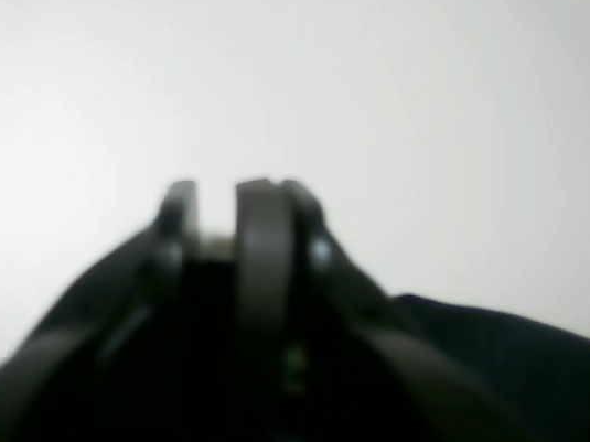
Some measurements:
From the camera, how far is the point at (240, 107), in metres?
The depth is 0.141 metres.
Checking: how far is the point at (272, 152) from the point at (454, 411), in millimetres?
About 86 millimetres apart.
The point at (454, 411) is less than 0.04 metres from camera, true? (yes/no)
No
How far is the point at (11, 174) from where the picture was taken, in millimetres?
That's 111 millimetres.
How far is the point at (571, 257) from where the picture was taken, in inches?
It's roughly 7.1 inches from the lens.
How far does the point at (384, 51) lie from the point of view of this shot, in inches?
It's roughly 6.6 inches from the lens.
